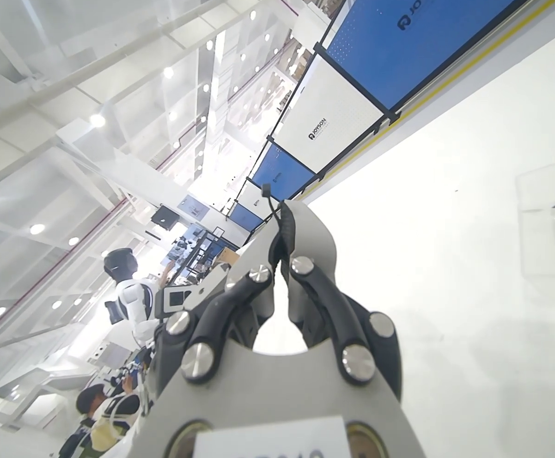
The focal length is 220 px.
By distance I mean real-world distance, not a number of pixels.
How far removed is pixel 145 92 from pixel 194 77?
123.5 centimetres

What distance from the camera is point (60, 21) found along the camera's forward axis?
310.4 centimetres

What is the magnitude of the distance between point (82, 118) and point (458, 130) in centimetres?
523.3

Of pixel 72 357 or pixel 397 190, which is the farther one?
pixel 72 357

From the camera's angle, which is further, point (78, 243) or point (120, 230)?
point (120, 230)

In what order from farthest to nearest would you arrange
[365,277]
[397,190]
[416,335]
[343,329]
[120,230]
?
[120,230], [397,190], [365,277], [416,335], [343,329]

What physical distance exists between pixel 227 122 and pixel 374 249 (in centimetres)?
677.3

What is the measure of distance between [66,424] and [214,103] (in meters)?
7.78

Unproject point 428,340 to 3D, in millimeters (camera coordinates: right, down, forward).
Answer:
(138, 101, 189)

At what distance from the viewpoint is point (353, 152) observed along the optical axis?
2656 mm

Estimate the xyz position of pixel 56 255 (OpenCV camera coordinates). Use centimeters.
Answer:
(-482.1, 57.8, 473.1)

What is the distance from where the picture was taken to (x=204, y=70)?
5.10 meters

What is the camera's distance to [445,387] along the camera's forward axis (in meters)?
0.16

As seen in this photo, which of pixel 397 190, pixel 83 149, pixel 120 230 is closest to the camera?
pixel 397 190

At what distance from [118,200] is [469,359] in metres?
6.49

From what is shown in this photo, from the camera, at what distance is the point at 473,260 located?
19.1 centimetres

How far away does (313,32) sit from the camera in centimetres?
488.7

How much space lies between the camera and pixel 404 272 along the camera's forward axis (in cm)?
25.2

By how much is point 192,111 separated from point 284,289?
20.983 ft

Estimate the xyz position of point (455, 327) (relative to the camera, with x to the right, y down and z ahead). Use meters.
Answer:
(0.153, 0.083, 0.175)

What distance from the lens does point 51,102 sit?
345.9 cm

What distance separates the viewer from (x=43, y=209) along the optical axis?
399.6 cm
